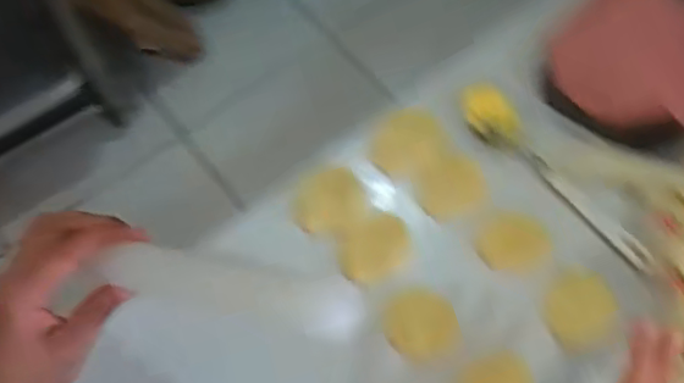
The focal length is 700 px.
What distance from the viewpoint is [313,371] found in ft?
1.68

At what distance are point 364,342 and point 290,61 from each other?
3.860 ft

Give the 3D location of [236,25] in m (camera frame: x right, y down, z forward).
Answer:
(-0.242, -0.396, 1.649)

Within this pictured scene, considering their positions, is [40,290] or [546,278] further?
[546,278]

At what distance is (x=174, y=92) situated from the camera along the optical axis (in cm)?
160.5

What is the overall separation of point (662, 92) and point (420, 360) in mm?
263

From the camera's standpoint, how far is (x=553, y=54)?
0.52 meters

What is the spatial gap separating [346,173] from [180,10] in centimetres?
114.2

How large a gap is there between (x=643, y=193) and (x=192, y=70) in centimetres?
126.8

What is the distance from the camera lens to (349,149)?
57.0cm

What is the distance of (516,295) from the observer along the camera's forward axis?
19.65 inches

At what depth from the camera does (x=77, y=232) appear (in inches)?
15.71

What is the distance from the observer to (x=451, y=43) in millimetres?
1524

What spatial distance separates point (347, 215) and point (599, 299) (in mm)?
199

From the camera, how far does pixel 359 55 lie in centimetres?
158.0

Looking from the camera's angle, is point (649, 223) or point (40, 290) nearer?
point (40, 290)

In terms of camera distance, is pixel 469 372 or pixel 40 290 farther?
pixel 469 372

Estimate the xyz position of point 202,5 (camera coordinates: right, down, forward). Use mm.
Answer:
(-325, -446, 1668)

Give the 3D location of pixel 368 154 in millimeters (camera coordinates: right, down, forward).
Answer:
(24, -31, 565)

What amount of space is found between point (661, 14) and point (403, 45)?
3.616 ft

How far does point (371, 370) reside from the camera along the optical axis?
50.9cm
